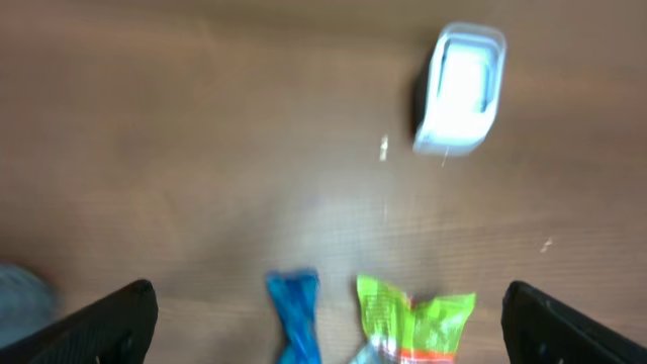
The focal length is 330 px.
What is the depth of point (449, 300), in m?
0.361
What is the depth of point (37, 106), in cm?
41.6
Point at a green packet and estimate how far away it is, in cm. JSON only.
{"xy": [411, 333], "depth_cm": 35.4}
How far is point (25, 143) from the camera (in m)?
0.403
